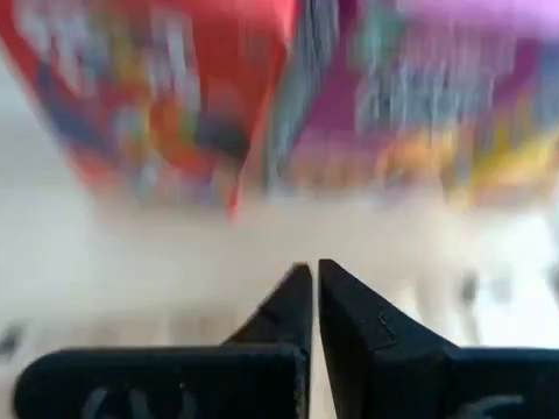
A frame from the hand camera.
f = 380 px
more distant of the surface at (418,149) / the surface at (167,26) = surface at (418,149)
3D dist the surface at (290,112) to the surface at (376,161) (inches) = 1.9
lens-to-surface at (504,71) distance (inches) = 4.6
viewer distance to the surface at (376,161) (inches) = 6.6
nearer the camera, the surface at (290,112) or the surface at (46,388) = surface at (46,388)
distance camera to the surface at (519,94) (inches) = 5.1
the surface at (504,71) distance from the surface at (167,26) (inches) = 4.0
